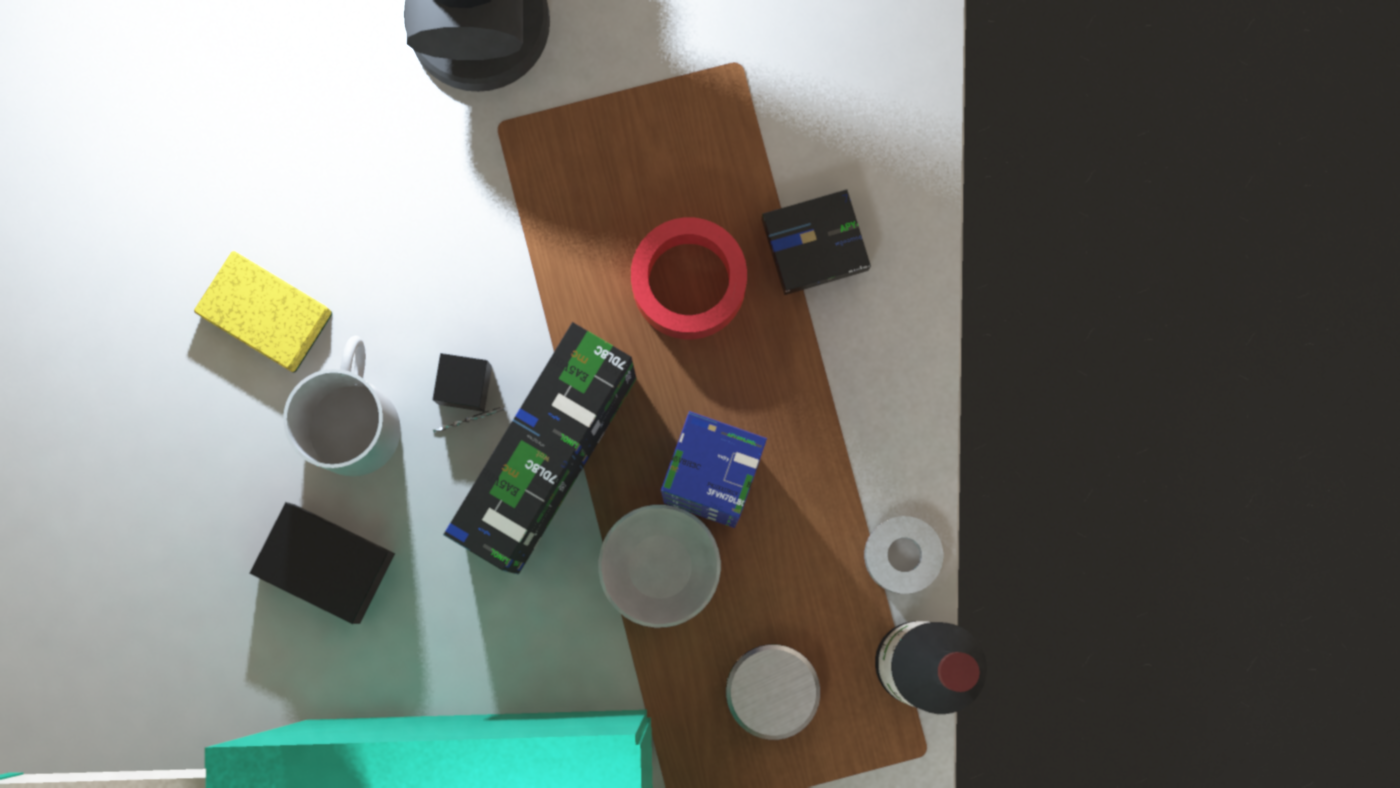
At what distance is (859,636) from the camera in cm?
182.1

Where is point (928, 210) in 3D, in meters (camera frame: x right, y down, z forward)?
(0.217, -0.174, 1.867)

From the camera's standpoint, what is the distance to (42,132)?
1.872m

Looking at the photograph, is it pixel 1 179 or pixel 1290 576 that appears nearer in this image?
pixel 1 179

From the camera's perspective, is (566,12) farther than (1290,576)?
No

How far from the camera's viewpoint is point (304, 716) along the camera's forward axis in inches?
71.34

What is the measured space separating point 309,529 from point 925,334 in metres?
0.598

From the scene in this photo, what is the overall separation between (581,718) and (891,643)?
277 millimetres

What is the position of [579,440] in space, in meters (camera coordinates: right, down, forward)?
(-0.103, 0.040, 1.680)

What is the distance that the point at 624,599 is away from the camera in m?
1.804

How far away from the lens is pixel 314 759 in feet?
4.685

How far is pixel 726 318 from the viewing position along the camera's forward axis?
1.805 meters

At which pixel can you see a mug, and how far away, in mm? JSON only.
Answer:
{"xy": [342, 418], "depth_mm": 1839}

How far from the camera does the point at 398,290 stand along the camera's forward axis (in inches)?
73.10

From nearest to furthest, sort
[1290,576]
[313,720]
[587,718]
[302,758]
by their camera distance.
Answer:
[302,758] < [587,718] < [313,720] < [1290,576]

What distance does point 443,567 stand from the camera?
182.8cm

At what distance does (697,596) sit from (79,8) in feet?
2.674

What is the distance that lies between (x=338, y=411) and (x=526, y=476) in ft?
0.842
